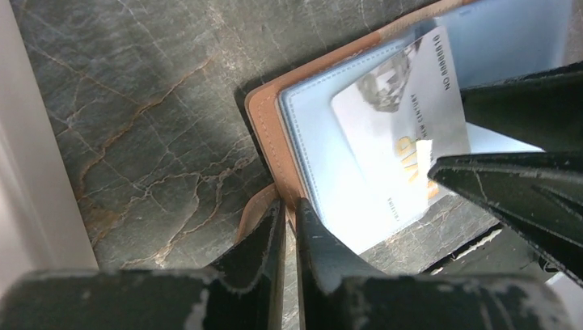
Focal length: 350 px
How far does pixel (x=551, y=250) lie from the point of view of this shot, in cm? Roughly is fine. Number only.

13

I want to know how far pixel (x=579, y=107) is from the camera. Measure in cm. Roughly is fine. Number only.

13

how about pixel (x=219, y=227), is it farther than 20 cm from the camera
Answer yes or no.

No.

